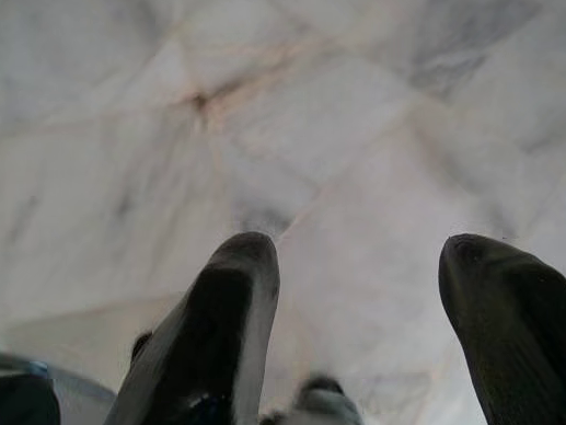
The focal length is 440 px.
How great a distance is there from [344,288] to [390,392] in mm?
156

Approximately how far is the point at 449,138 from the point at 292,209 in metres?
0.273

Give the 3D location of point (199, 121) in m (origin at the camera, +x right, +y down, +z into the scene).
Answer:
(-0.139, -0.153, 0.750)

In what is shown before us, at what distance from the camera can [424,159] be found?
26.93 inches

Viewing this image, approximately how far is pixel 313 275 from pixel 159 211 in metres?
0.265

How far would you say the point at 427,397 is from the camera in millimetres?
602

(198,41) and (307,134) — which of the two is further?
(198,41)

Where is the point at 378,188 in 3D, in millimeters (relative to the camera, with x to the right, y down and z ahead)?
(147, -35, 678)

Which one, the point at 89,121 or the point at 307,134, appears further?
the point at 89,121

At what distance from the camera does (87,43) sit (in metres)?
0.847

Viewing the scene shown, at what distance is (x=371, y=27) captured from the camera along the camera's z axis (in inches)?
30.94

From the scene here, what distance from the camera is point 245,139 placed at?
72.2 cm

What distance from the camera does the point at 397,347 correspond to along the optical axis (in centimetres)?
62.0

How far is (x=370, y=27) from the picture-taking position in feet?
2.579

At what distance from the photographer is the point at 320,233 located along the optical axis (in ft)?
2.196

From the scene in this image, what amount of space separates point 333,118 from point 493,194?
0.273 meters

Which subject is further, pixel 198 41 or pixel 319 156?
pixel 198 41

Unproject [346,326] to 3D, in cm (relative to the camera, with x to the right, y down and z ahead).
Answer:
(9.2, 16.6, 63.4)

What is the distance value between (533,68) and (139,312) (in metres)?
0.777

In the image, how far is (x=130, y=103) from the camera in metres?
0.798

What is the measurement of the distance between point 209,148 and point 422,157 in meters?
0.339
